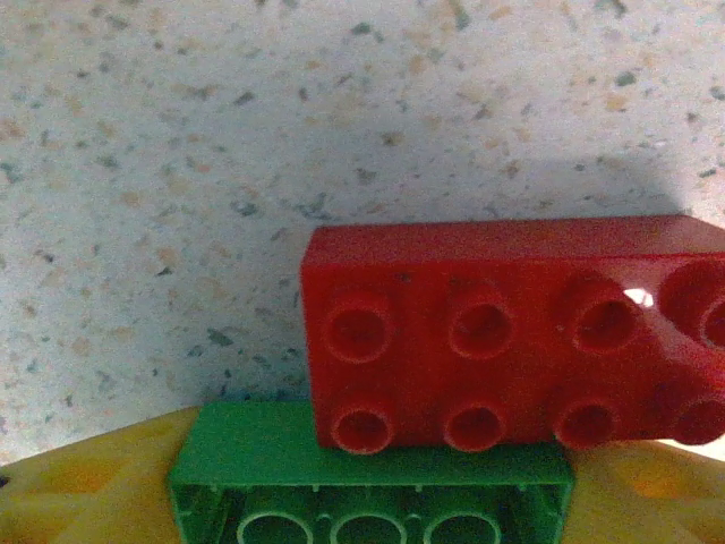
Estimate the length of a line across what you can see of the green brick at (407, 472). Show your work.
True size ≈ 6.4 cm
Endpoints: (170, 472), (572, 472)
Size in pixels = 572 − 170 = 402 px
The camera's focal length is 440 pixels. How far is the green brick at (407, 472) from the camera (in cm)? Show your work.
Depth = focal length × true size ÷ size in pixels = 440 × 6.4 ÷ 402 = 7.0 cm
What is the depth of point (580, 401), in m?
0.06
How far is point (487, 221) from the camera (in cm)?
7.5
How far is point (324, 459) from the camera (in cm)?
6.9
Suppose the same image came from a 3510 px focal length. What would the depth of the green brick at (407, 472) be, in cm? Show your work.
Depth = focal length × true size ÷ size in pixels = 3510 × 6.4 ÷ 402 = 55.9 cm
